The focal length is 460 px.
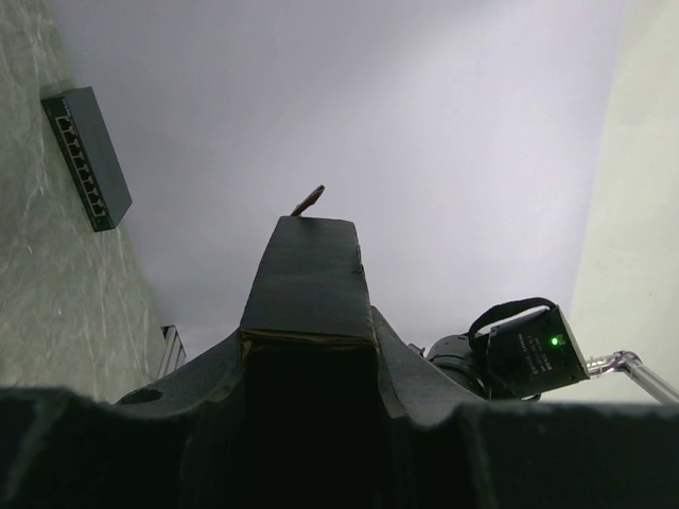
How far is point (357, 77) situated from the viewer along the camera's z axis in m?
0.719

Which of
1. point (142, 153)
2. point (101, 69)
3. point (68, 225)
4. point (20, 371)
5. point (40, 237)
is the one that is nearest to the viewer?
point (20, 371)

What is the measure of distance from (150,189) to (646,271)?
111.9cm

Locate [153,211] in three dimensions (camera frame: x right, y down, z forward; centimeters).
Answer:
(-29.7, -6.9, 73.3)

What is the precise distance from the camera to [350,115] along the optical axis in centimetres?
74.0

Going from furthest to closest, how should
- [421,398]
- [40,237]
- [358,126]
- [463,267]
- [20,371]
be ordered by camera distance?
[463,267], [358,126], [40,237], [20,371], [421,398]

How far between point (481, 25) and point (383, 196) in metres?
0.314

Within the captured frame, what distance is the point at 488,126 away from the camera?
2.653ft

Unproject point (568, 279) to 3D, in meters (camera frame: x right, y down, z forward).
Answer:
(0.518, 0.056, 1.029)

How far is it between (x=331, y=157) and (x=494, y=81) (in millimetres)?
308

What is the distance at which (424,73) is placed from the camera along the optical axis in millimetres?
740

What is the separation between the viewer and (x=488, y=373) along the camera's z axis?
33.7cm

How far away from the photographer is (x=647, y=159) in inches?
37.73

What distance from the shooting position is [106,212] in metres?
0.555

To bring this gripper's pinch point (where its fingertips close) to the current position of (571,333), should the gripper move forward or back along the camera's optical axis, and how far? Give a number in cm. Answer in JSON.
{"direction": "forward", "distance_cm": 17.2}

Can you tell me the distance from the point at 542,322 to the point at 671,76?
0.850 meters

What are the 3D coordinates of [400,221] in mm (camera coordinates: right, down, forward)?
(113, -61, 845)

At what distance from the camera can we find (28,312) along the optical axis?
1.280ft

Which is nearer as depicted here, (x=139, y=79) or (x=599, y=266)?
(x=139, y=79)

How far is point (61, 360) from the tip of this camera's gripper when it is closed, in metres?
0.387

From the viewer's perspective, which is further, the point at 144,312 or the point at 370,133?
the point at 370,133

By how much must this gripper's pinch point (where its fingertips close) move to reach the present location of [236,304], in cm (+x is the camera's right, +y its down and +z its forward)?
(-18.3, 7.4, 68.8)

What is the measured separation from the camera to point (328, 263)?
132mm

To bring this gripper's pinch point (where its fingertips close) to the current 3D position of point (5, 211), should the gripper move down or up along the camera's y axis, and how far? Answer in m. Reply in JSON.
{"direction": "up", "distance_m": 0.055}

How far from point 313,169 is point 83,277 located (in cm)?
38.9

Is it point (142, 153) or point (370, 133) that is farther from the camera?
point (370, 133)

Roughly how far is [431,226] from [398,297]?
0.159 m
